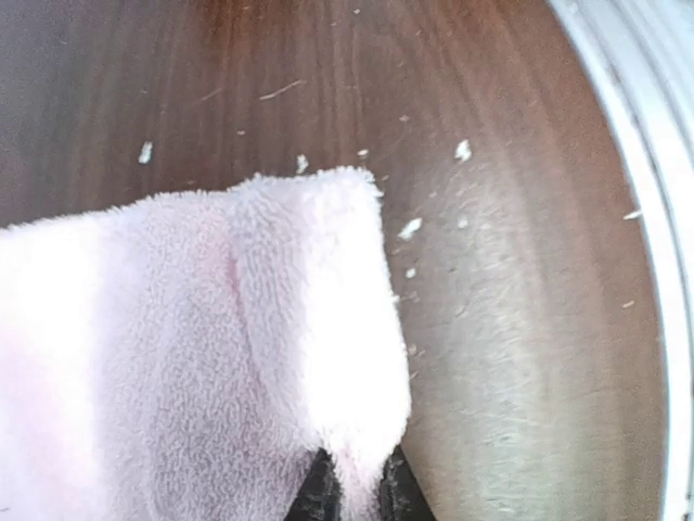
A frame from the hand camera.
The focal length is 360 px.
Compare the depth of the surface at (460,395) and the surface at (310,58). Which is farther?
Answer:
The surface at (310,58)
What distance is there between the surface at (294,240) and the surface at (310,58)? Roughly is fine.
Answer:
Around 74 mm
Next, the distance between the surface at (328,304) and the surface at (602,253). Roughly is fine.
Answer:
Around 93 mm
How far off is the surface at (602,253) from whoever took this picture? Roughly is fine.
Answer:
Around 105 mm
